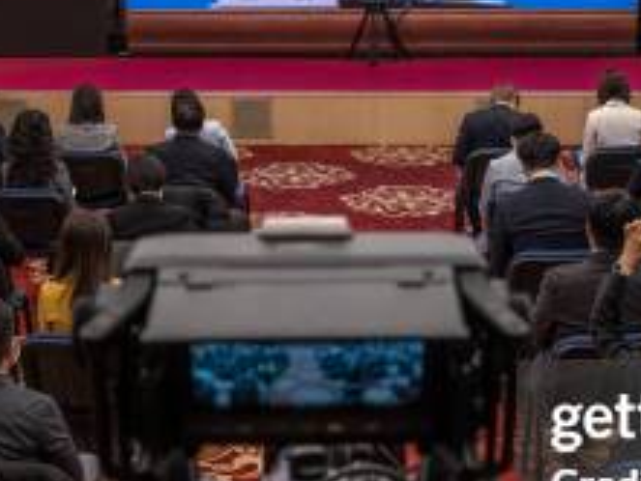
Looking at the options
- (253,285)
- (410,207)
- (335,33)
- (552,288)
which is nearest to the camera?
(253,285)

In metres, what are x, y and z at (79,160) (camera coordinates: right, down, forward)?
(-1.29, -0.43, 7.52)

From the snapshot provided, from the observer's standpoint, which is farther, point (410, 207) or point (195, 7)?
point (195, 7)

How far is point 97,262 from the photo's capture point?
4598 mm

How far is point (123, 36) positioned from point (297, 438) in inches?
500

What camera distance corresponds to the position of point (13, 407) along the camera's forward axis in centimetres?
349

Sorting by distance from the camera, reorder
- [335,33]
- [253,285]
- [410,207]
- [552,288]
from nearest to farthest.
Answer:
[253,285], [552,288], [410,207], [335,33]

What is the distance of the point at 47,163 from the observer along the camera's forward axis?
6.87 m

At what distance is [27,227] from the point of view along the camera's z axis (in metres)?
6.70

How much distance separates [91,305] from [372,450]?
45 cm

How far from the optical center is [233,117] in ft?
37.6

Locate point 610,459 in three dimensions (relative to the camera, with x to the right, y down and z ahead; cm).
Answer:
(88, 67, 422)

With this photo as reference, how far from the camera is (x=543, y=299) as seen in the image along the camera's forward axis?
4948 millimetres

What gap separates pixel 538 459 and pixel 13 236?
2.64m

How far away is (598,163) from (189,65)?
646 cm

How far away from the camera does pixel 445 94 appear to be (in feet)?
37.1

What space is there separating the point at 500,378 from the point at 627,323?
306 cm

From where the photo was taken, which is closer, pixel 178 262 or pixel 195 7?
pixel 178 262

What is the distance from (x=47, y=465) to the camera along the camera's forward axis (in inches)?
137

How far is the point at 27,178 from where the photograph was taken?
22.5ft

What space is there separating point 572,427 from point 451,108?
661 cm

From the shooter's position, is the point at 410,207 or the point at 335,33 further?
the point at 335,33

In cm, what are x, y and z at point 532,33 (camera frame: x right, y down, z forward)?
(205, -201, 1347)
